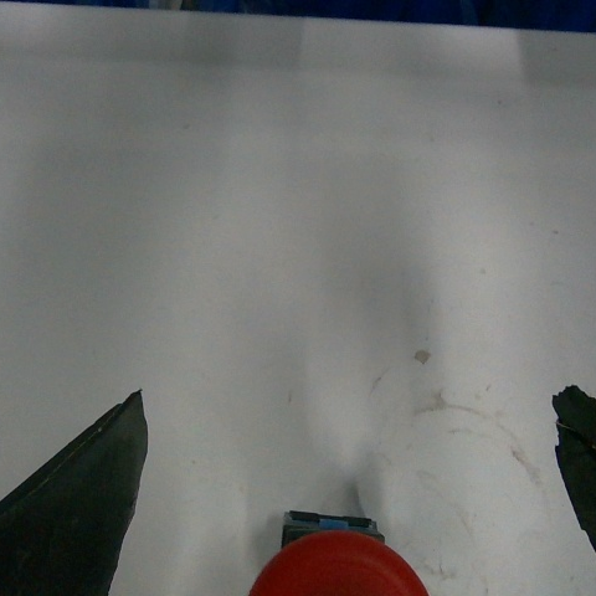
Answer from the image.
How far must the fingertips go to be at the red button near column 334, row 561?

26 millimeters

